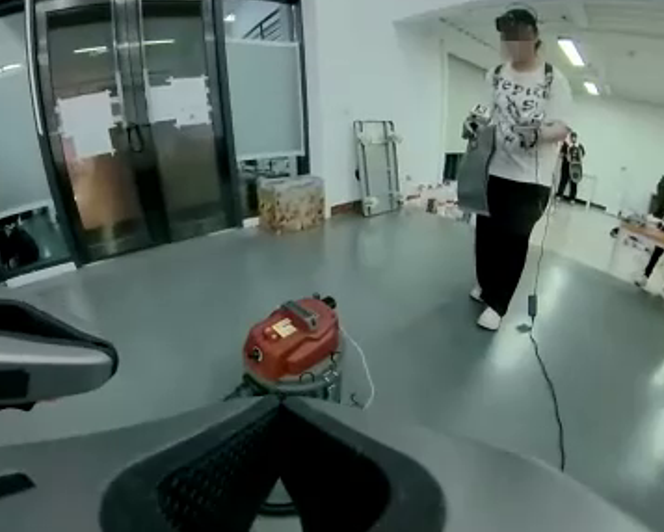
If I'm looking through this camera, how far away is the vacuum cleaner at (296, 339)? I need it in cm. 73.9 centimetres.
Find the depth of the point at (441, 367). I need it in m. 1.221 metres.
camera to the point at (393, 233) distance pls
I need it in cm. 278.9 centimetres.
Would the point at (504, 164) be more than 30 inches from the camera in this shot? Yes.
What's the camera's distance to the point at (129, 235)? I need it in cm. 223.2 centimetres.
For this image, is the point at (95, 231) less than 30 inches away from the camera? No.
